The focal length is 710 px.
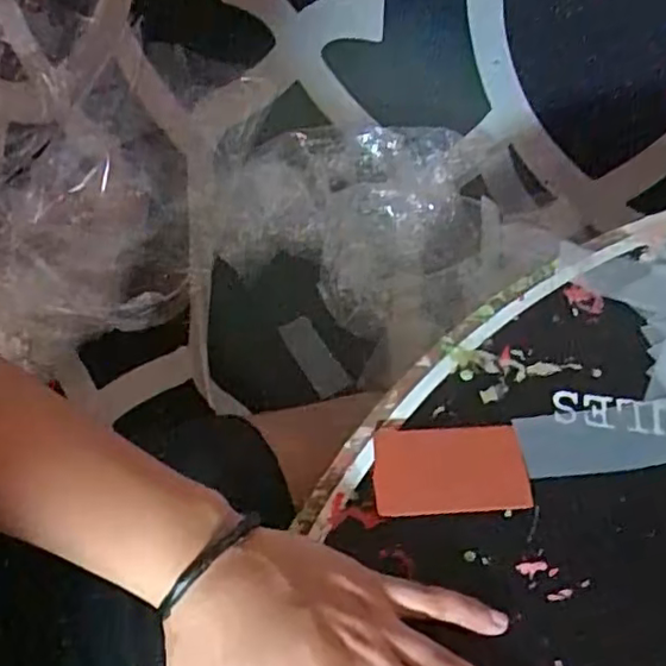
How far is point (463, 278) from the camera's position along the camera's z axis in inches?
28.48

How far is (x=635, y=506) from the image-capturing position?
0.398 metres

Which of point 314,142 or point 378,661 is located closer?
point 378,661

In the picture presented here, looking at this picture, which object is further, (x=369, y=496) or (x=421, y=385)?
(x=421, y=385)

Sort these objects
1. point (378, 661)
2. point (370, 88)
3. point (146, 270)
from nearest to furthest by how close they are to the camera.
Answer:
point (378, 661), point (146, 270), point (370, 88)

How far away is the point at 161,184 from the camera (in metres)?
0.774

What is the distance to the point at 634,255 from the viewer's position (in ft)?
1.614

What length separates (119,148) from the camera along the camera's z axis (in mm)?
759

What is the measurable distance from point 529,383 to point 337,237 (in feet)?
1.045

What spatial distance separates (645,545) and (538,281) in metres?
0.181

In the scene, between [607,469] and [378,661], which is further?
[607,469]

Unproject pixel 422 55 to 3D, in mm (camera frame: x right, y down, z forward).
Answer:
(110, -339, 866)

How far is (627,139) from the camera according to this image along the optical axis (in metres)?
0.834

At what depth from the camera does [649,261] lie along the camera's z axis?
490 mm

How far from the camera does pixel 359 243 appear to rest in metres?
0.713

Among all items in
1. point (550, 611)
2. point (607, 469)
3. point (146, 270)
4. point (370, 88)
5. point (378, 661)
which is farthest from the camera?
point (370, 88)

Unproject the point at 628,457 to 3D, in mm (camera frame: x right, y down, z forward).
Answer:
(172, 72, 413)

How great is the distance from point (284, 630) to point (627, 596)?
183mm

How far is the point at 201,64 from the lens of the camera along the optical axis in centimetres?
91.0

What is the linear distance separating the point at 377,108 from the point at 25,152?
418mm

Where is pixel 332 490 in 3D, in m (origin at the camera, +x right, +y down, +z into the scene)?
(0.000, 0.090, 0.406)

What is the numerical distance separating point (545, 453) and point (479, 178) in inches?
18.51

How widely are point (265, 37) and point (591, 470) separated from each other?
2.272 ft
